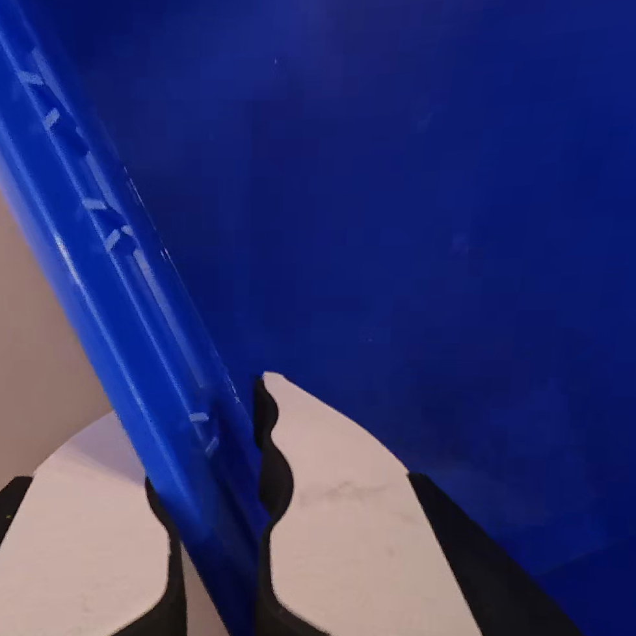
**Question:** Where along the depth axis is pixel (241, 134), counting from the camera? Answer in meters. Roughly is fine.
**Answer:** 0.18 m

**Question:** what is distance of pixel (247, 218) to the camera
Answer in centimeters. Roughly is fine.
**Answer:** 18 cm

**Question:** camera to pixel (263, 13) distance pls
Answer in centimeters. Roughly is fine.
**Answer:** 18 cm

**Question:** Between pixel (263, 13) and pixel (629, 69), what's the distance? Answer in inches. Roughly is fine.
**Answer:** 5 in

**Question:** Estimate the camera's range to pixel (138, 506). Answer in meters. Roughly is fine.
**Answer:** 0.08 m

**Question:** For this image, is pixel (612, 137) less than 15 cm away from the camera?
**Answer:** No

